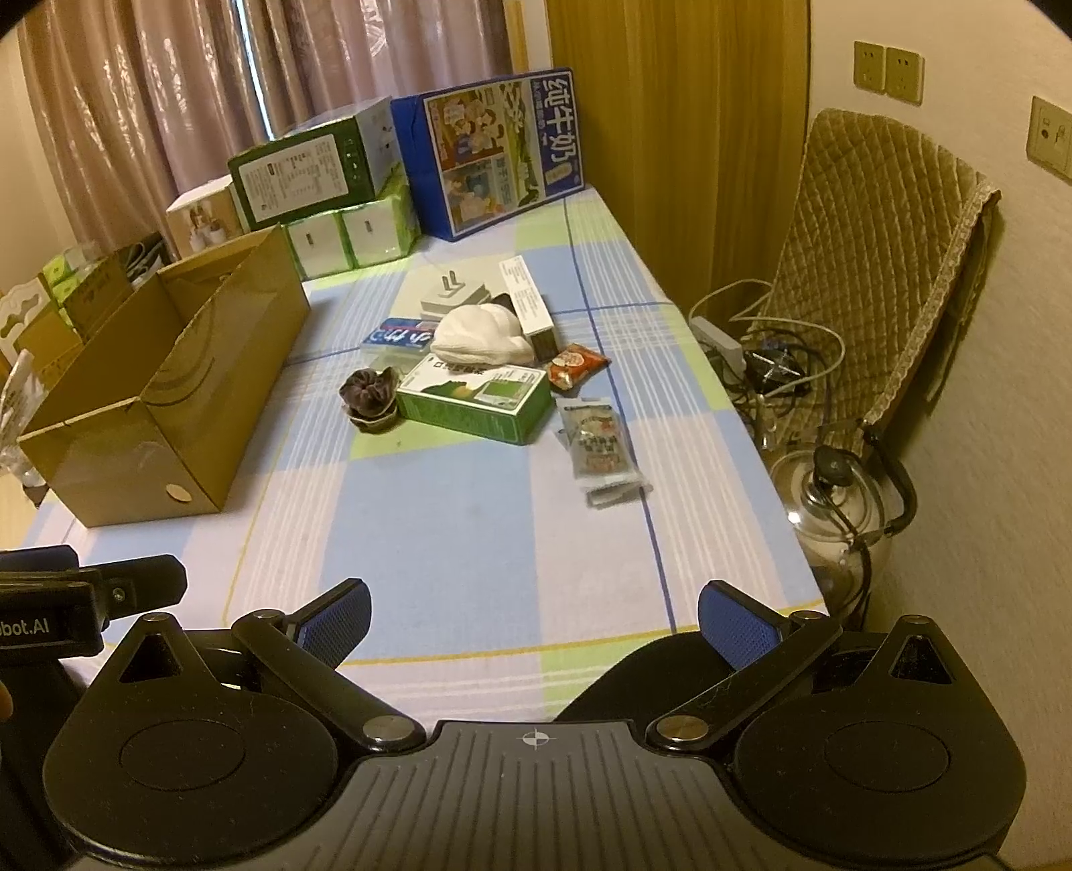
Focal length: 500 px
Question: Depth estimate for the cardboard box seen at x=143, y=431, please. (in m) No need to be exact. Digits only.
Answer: 0.29

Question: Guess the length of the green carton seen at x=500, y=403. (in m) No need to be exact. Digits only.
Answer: 0.12

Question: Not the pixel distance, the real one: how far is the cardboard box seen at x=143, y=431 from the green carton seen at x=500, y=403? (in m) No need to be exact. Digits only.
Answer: 0.28

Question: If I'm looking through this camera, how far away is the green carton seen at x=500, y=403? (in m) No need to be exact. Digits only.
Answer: 0.37

